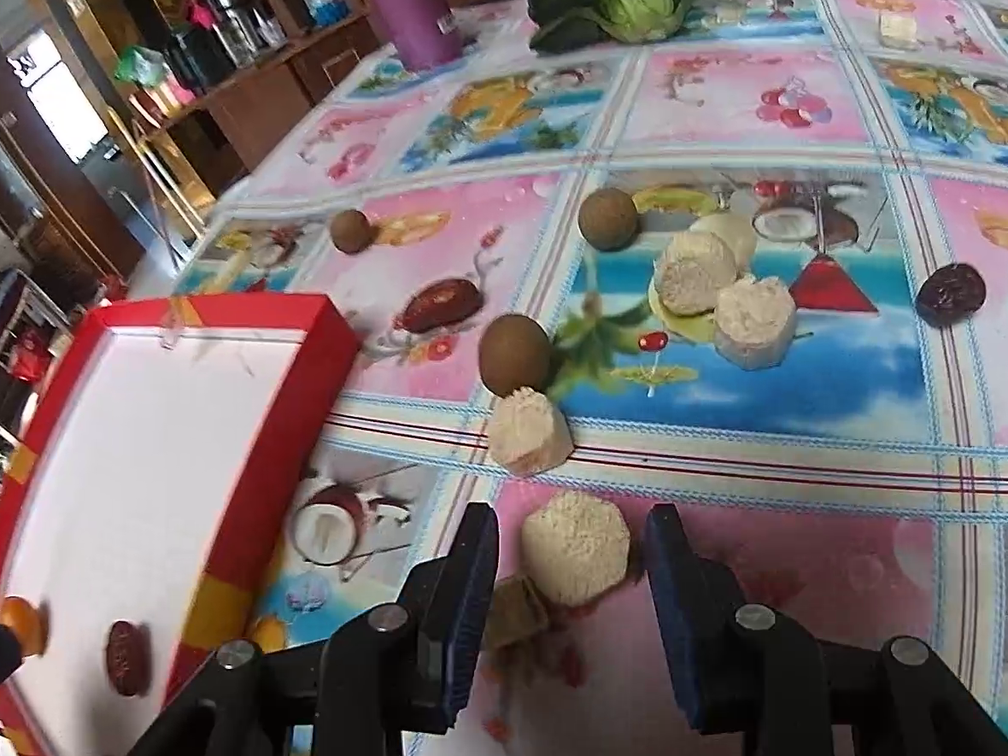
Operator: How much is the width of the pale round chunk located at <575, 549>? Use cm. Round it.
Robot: Around 3 cm
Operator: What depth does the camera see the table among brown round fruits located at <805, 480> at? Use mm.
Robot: Around 128 mm
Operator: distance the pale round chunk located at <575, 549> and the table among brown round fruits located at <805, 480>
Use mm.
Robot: Around 63 mm
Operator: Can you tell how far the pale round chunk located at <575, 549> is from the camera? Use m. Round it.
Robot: Around 0.12 m
